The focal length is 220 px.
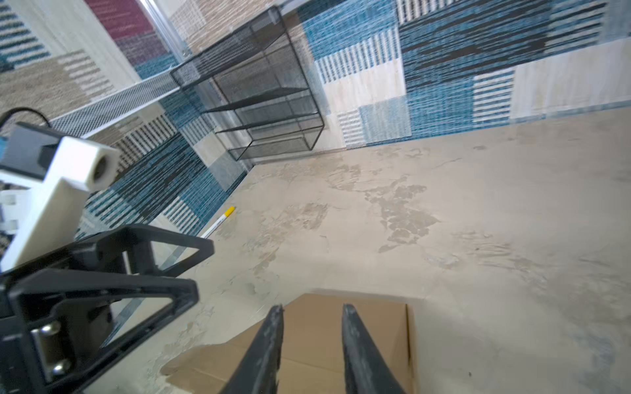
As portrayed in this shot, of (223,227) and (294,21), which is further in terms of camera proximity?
(223,227)

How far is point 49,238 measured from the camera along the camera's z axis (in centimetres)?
15.3

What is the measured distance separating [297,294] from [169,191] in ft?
1.783

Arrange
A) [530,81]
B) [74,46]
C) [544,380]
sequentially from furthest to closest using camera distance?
[74,46] → [530,81] → [544,380]

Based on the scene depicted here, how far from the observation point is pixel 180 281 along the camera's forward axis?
0.471 feet

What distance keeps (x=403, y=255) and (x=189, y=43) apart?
0.833 meters

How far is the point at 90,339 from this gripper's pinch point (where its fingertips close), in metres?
0.144

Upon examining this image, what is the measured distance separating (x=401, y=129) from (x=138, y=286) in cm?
65.1

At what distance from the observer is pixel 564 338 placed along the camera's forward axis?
9.25 inches

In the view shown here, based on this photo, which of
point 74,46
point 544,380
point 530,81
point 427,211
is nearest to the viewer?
point 544,380

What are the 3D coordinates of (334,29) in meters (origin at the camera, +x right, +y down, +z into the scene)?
(0.053, -0.376, 0.540)

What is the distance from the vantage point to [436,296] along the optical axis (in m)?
0.309

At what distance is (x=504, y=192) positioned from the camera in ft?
1.248

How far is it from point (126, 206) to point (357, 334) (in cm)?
74.0

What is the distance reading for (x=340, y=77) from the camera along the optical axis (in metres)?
0.607

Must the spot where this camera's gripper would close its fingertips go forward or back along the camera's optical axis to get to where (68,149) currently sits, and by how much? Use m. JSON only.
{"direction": "forward", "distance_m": 0.051}

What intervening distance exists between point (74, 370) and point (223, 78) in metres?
0.786

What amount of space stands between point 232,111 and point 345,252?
2.090 feet

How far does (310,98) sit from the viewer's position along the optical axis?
0.655 metres

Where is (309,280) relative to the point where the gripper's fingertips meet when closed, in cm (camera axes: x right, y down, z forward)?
(-0.4, 9.8, 31.5)

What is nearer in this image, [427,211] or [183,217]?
[427,211]

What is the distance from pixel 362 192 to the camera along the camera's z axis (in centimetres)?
52.5

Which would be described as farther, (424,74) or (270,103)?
(270,103)

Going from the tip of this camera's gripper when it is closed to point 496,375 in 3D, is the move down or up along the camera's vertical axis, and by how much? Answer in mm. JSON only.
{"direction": "down", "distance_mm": 129}

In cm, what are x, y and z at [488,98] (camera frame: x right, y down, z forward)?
(40.4, -20.6, 50.9)

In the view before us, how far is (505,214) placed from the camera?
1.160ft

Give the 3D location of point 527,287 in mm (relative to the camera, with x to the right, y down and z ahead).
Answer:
(269, 109, 277)
